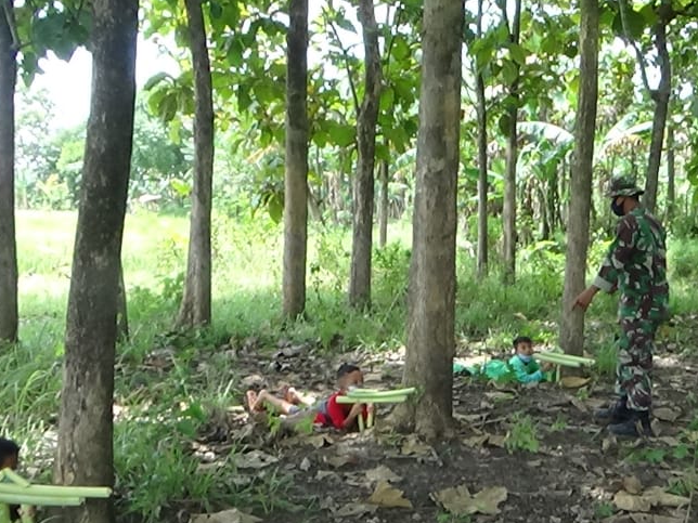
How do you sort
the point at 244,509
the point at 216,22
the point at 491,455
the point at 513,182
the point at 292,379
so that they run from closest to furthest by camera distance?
the point at 244,509
the point at 491,455
the point at 292,379
the point at 216,22
the point at 513,182

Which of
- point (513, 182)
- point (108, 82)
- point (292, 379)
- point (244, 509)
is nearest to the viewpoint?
point (108, 82)

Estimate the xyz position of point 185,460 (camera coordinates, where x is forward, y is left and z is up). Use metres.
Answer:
(4.24, 0.79, -0.98)

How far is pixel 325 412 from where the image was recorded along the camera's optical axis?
514cm

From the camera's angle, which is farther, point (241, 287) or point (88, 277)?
point (241, 287)

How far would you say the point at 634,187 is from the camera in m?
5.38

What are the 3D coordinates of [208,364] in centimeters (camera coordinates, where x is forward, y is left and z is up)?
(688, 109, -82)

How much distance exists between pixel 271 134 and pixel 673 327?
5174 mm

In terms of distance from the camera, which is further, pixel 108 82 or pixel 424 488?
pixel 424 488

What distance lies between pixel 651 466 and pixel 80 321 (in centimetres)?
307

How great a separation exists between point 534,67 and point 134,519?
8.28 meters

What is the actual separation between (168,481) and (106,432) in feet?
1.71

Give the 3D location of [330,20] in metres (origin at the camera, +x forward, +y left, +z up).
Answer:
(10.20, 0.19, 2.81)

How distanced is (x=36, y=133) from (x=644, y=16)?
1578 inches

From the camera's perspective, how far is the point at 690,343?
7896 millimetres

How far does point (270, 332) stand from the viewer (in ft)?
26.6

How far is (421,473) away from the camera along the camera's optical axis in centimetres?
436

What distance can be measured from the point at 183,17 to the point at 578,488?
688 cm

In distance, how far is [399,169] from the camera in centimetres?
2010

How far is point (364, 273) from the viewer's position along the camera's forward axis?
366 inches

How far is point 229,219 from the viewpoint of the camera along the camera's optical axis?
17667 mm

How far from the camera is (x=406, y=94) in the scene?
9399 millimetres

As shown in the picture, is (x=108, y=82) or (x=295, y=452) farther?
(x=295, y=452)
